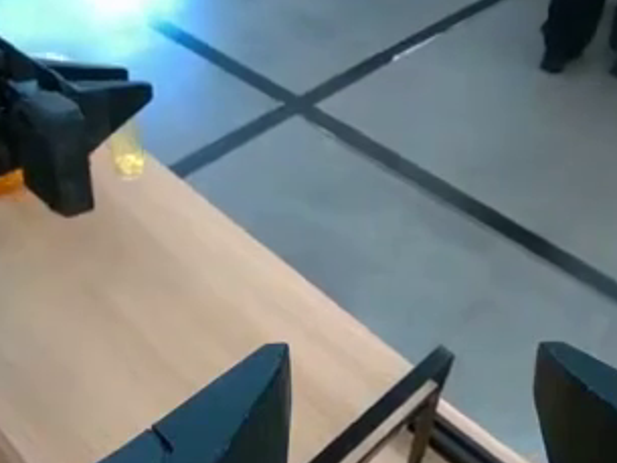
Q1. What's the distance from my viewpoint to pixel (215, 371)?
A1. 1.3 feet

Q2. Do you think pixel (476, 164) or pixel (304, 251) is closer to the camera?
A2. pixel (304, 251)

Q3. Is pixel (367, 59) more in the foreground than pixel (306, 174)? (Y/N)
A3. N

Q4. Work out how far pixel (510, 104) is from the camera's viewpoint.
A4. 7.6 feet

Q5. How far back from the lens is pixel (213, 31)?
A5. 8.6 feet

Q6. Between pixel (510, 104) and pixel (213, 31), what's the distance?
A6. 3.8 feet

